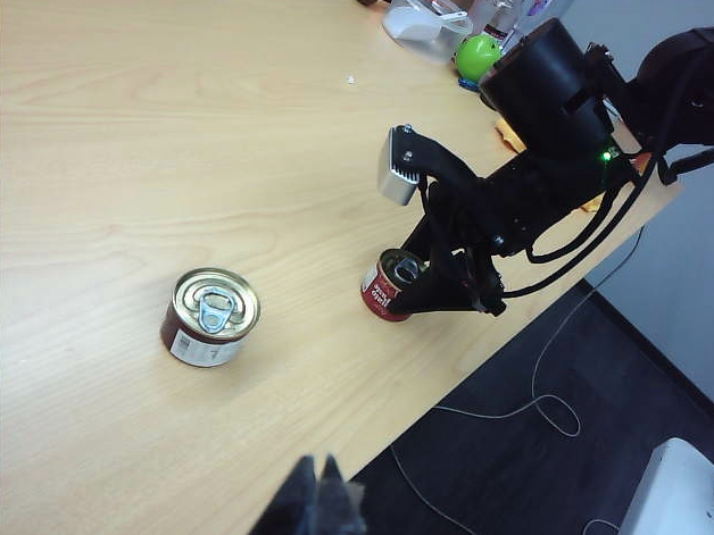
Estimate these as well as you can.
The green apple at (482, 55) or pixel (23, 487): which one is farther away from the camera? The green apple at (482, 55).
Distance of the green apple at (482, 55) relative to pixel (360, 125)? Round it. 0.41 m.
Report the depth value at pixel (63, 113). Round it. 0.43 m.
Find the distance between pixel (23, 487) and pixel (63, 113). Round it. 0.31 m.
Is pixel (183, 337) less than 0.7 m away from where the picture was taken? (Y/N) Y.
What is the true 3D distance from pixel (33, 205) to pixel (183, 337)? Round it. 0.15 m.
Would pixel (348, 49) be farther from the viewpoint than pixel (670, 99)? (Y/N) Y.
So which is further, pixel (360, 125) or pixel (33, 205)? Pixel (360, 125).
